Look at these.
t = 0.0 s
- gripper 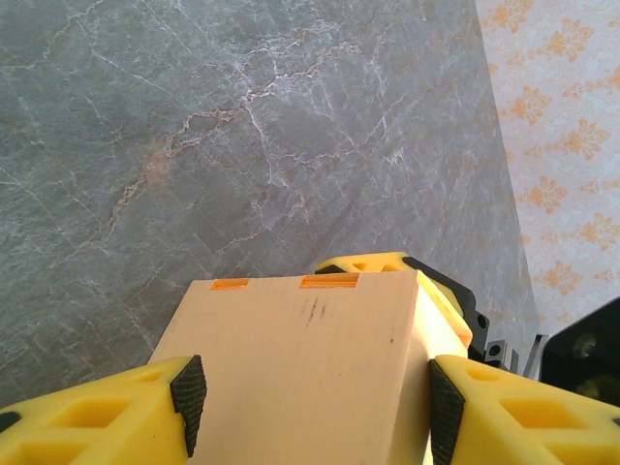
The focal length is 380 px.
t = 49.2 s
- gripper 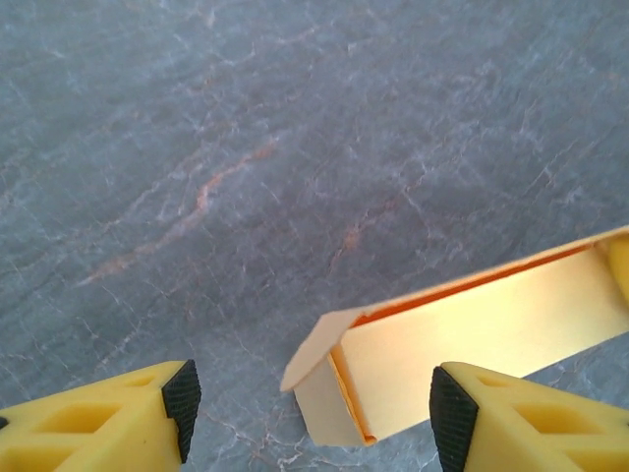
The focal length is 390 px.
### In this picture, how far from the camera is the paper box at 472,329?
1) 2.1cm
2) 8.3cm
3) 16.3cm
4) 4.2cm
3

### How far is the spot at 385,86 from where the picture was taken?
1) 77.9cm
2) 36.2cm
2

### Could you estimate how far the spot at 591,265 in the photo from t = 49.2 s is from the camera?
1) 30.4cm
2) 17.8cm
2

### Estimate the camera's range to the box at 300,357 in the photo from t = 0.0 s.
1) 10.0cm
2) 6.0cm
1

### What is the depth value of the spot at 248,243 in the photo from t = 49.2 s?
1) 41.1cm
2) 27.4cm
2

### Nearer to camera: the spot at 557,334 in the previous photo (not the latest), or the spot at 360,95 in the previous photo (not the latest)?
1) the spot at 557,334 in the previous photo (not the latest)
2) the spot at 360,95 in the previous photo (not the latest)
1

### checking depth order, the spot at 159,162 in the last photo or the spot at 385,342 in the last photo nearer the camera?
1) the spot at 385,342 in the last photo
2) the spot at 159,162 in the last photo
1

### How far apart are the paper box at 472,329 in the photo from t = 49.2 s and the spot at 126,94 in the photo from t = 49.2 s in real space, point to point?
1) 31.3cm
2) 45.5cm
1

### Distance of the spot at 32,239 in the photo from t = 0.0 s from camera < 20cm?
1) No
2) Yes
2

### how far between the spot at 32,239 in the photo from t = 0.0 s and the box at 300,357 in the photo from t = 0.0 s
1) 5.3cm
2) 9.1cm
2

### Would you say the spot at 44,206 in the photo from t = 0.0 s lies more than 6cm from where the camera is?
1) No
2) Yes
2

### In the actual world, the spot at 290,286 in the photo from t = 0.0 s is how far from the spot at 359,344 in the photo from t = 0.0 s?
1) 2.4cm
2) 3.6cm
2

